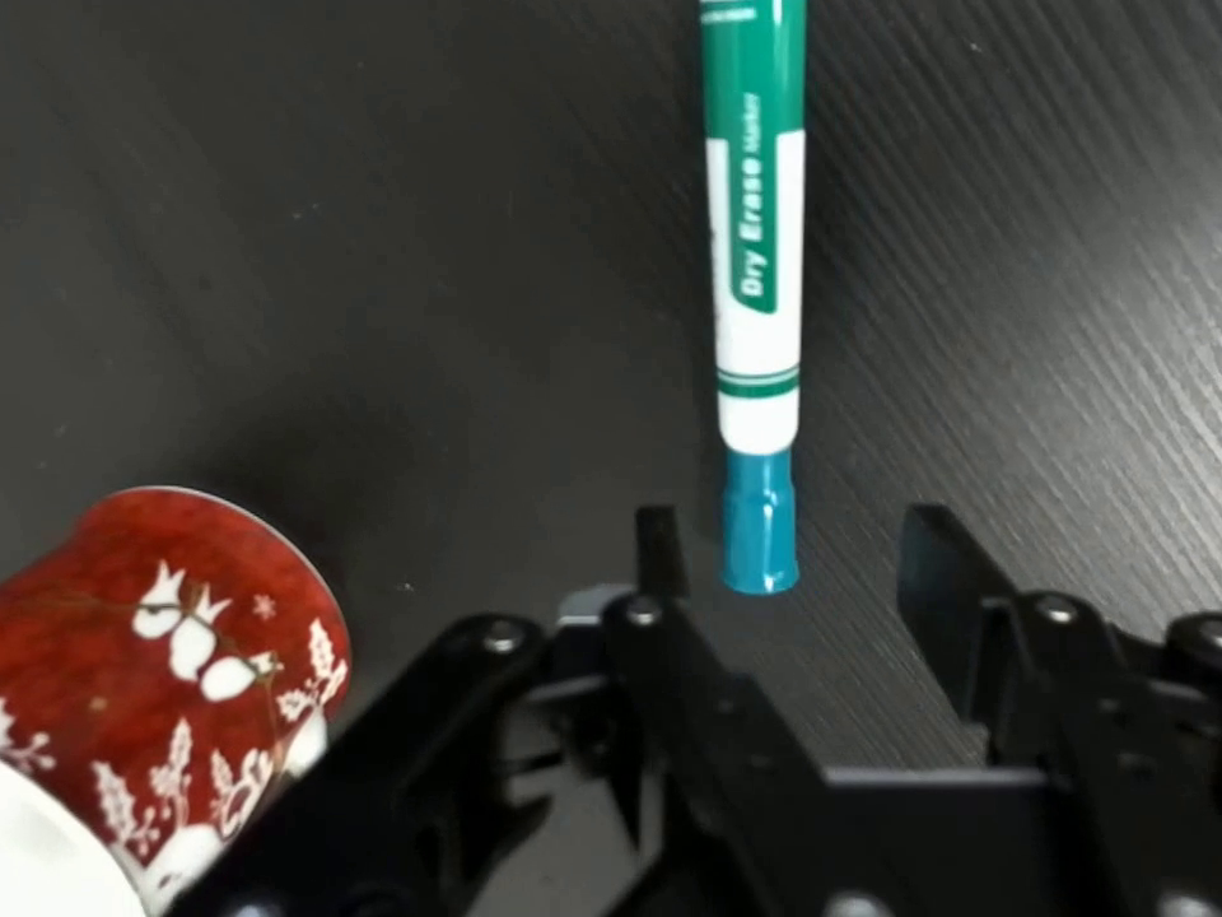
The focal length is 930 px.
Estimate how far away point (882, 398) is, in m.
0.20
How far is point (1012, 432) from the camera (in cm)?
20.3
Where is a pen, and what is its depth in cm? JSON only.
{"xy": [760, 539], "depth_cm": 20.7}
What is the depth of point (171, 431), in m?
0.24
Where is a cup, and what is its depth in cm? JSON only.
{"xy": [138, 673], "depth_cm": 19.4}
